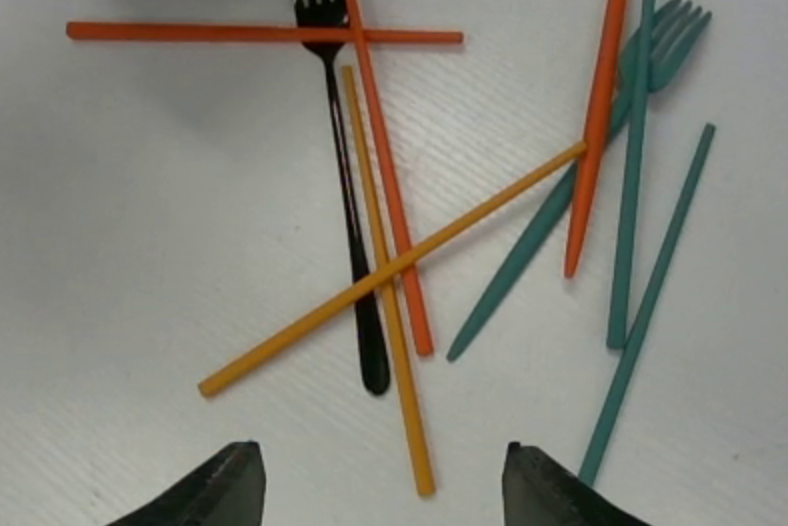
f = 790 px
Viewing this photo on a small screen that starts at the top and scrolls down, which of the teal fork near (x=681, y=23) or the teal stick near (x=607, y=423) comes into view last? The teal stick
In a y-up frame laid over the photo, is the y component of the offset vector from the teal stick near (x=607, y=423) toward the teal fork near (x=681, y=23) negative or positive? Positive
